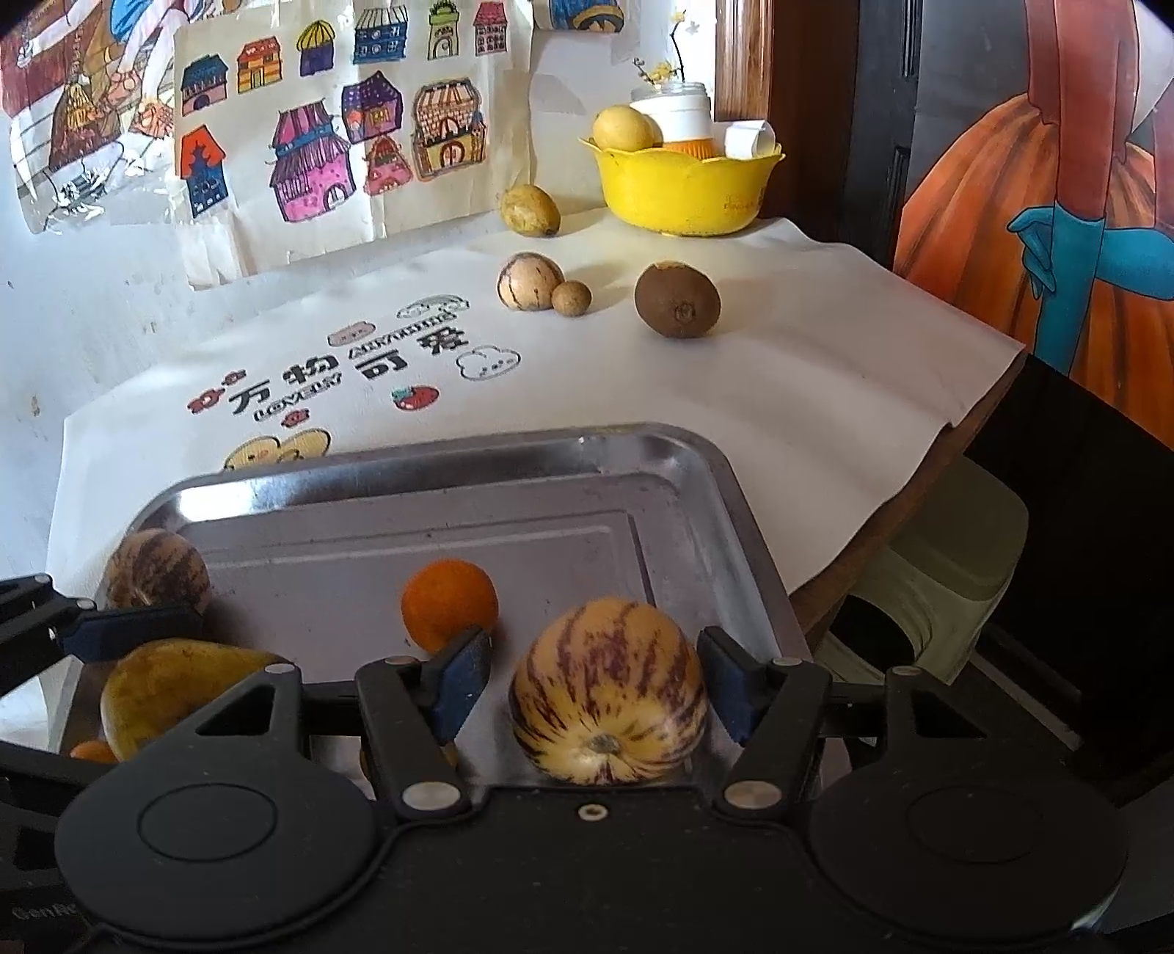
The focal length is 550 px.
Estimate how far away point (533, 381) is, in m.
0.323
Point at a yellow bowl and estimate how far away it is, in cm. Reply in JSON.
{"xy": [662, 190], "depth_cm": 46.4}
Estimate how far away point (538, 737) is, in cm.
11.4
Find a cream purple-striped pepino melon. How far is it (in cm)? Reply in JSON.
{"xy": [609, 690], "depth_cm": 11.1}
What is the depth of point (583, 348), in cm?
35.1
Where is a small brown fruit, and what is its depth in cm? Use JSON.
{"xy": [679, 303], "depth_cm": 32.9}
